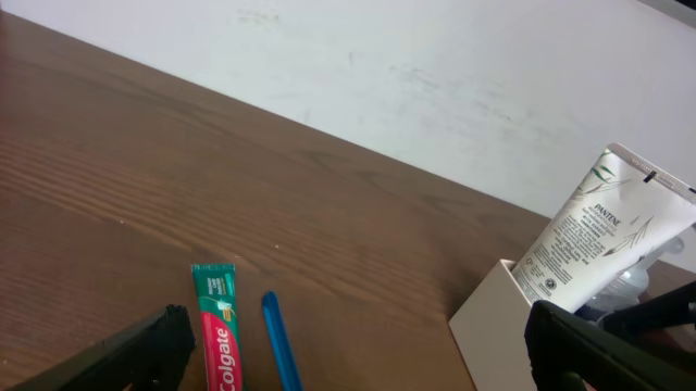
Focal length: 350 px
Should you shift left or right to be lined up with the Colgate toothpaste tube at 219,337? left
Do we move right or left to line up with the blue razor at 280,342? left
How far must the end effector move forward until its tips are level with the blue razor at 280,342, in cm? 11.8
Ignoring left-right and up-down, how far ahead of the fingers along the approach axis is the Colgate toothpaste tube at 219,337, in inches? 4.0
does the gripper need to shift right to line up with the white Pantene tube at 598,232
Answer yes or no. Yes
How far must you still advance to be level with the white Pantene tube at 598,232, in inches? 5.9
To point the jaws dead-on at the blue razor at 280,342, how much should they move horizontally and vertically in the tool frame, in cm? left: 5.3 and down: 14.2
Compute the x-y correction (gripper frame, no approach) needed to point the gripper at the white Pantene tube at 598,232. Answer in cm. right: 18.3 and down: 6.5
